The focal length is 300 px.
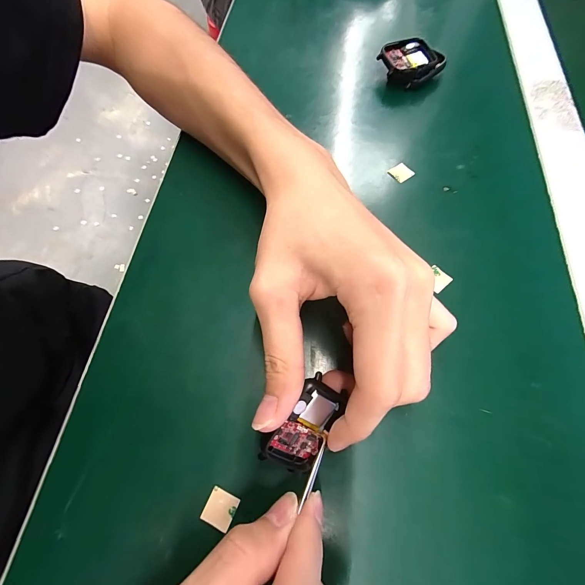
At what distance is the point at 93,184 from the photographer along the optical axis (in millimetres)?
1230

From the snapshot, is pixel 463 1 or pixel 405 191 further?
pixel 463 1

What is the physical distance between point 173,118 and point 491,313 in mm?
281

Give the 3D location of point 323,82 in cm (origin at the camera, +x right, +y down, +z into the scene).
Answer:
(2.9, -19.6, 27.8)

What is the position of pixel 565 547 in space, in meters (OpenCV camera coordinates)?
(0.128, 0.120, 0.140)

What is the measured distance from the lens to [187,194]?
242 mm

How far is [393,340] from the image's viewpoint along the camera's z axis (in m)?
0.12

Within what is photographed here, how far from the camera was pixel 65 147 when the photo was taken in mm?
1330

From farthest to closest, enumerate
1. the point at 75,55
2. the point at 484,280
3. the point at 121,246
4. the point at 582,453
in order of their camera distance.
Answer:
1. the point at 121,246
2. the point at 75,55
3. the point at 484,280
4. the point at 582,453

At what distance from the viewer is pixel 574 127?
0.25 metres

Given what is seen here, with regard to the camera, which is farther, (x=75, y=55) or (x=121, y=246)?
(x=121, y=246)

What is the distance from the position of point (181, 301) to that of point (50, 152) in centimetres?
162.1

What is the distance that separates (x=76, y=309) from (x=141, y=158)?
113.6 centimetres

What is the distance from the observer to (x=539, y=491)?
0.491ft

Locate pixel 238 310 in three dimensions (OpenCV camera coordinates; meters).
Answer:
(-0.035, 0.012, 0.194)

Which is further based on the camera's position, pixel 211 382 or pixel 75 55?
pixel 75 55

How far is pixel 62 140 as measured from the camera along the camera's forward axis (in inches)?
53.20

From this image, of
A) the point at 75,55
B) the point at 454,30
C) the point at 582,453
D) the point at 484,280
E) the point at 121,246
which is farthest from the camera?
the point at 121,246

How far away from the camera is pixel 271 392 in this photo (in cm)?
13.8

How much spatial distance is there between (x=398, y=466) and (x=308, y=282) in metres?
0.11

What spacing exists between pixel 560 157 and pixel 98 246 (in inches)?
50.24

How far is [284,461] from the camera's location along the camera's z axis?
0.494ft

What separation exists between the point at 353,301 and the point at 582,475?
154mm
